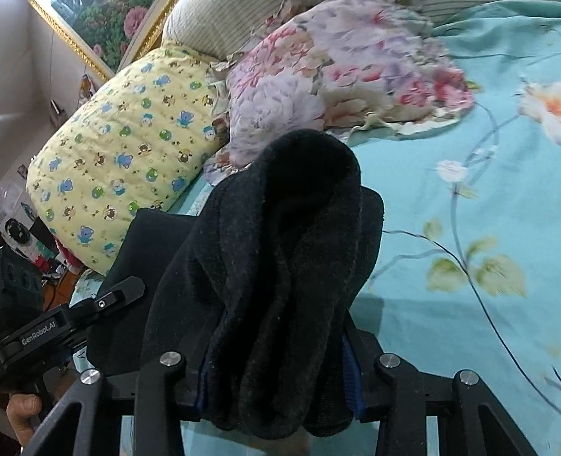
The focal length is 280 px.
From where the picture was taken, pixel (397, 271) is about 21.6cm away.
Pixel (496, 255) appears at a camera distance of 16.4cm.
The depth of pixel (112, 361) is 17.0cm.
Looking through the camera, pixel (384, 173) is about 28.9cm away.
